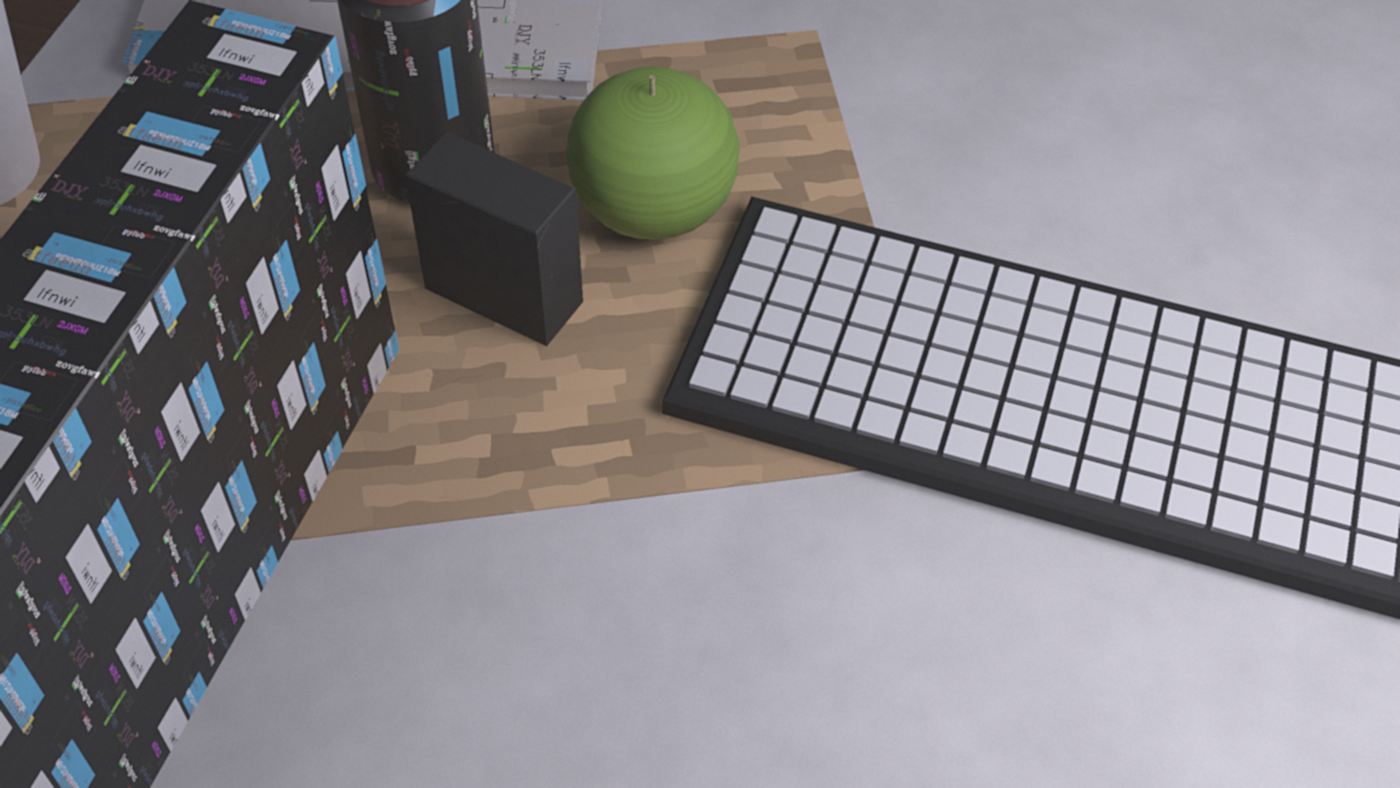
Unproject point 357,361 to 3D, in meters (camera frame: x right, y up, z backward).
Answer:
(-0.147, 0.014, -0.731)

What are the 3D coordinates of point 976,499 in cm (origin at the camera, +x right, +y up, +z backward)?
(11.8, -4.5, -72.7)

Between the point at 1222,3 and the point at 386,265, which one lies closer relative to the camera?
the point at 386,265

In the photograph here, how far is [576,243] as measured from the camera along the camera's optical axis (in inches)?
29.85

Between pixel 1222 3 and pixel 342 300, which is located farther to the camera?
pixel 1222 3

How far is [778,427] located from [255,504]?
0.724 feet

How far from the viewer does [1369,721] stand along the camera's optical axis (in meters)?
0.671

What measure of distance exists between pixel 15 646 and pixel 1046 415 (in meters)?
0.426

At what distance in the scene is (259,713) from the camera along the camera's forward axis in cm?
66.7

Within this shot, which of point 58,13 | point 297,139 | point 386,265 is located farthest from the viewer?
point 58,13

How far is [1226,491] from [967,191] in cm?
20.9

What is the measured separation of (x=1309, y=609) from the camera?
70.1 cm

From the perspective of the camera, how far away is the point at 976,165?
33.57 inches

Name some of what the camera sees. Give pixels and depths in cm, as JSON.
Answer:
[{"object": "box", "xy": [497, 237], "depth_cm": 73.4}]

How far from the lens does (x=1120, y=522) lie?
0.709 meters

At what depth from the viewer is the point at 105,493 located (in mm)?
555

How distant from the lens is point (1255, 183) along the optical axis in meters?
0.848

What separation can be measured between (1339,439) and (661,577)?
0.297m
